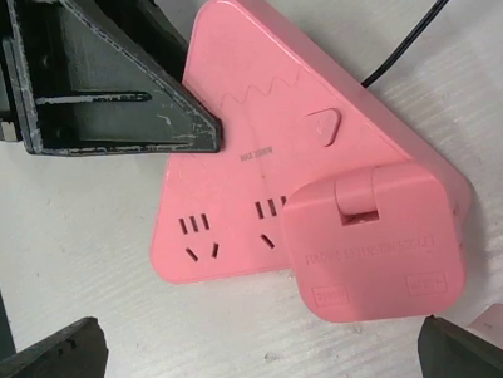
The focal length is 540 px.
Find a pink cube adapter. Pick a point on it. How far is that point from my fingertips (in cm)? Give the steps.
Where the fingertips would meet: pixel (263, 331), depth ≈ 14.9 cm
Pink cube adapter: pixel (328, 197), depth ≈ 20.5 cm
Ahead = object depth − fingertip depth = 20.5 − 14.9 = 5.6 cm
Right of the fingertips ≈ 2.4 cm
Down from the fingertips ≈ -4.4 cm
Straight-line distance = √(ahead² + right² + down²) = √(5.6² + 2.4² + (-4.4)²) = 7.5 cm
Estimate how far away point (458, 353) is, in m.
0.121
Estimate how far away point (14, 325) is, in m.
0.372
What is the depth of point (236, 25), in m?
0.212
